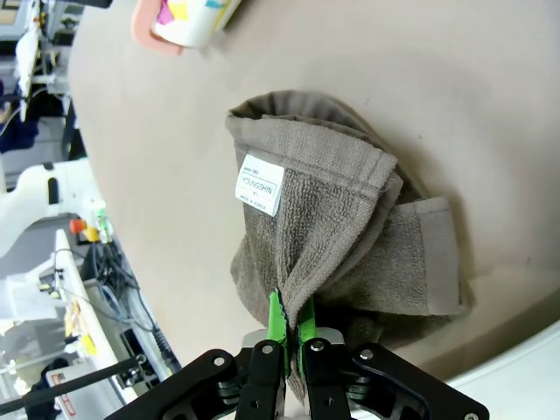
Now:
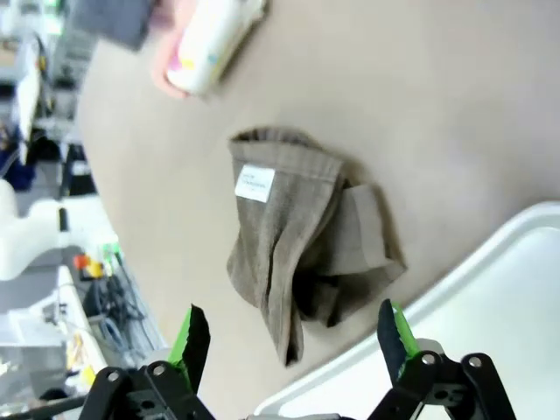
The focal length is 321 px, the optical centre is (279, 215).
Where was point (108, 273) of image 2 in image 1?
[104, 240]
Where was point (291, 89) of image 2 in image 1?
[328, 41]
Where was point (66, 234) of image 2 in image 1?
[56, 205]
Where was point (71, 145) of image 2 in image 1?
[70, 100]
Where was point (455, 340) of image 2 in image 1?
[510, 395]
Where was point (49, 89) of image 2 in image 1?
[49, 44]
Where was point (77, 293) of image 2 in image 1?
[73, 259]
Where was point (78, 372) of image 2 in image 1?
[76, 338]
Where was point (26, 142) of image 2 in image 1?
[25, 98]
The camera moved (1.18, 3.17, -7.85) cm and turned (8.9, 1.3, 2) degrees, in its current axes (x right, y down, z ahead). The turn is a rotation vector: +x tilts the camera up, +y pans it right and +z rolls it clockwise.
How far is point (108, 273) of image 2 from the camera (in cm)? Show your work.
Match in image 1: (104, 240)
Lens distortion: too large to triangulate
Depth ≈ 72.5 cm
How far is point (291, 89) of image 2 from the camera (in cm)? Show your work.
Match in image 1: (328, 41)
Lens distortion: too large to triangulate
Depth ≈ 27.2 cm
